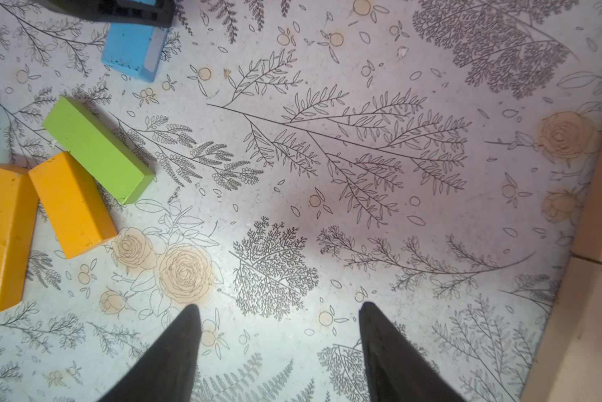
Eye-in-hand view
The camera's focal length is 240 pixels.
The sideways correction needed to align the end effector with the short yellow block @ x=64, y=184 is 14 cm left.
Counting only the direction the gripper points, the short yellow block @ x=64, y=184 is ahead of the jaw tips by 8 cm.
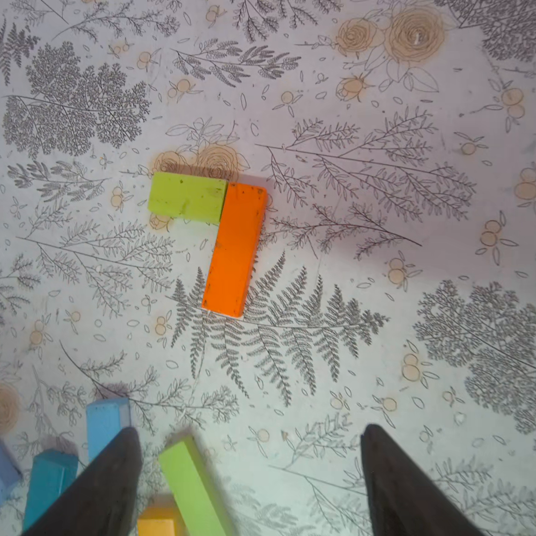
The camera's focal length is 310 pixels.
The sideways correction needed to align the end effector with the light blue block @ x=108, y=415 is 11 cm left.
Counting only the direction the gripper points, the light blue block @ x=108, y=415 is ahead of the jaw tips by 10 cm.
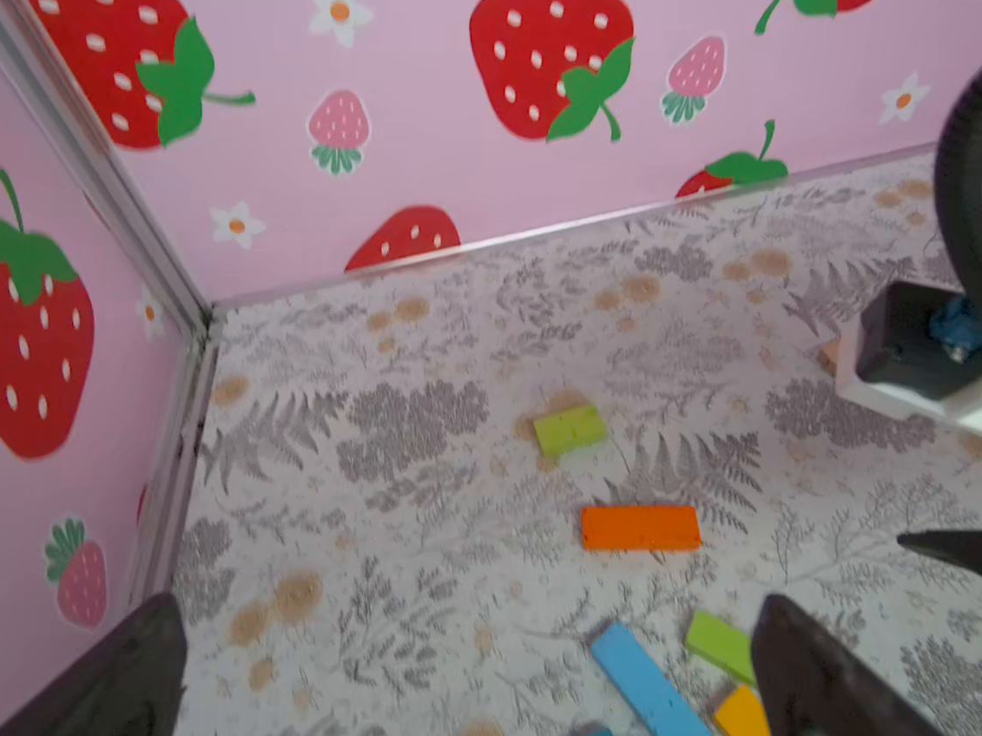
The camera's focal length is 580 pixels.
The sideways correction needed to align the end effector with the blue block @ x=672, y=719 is 13 cm right.
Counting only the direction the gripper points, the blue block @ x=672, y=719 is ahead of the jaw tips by 15 cm.
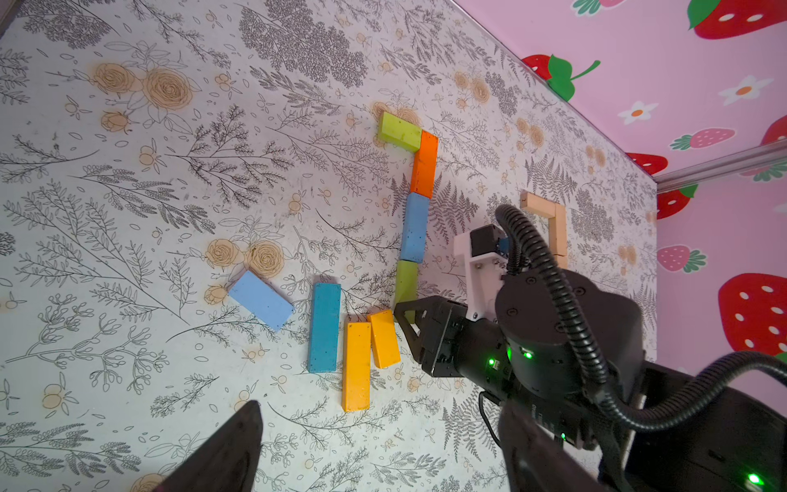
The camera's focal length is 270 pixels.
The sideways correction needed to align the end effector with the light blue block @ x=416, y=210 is 4 cm right.
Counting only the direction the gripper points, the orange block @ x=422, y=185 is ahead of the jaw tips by 31 cm.
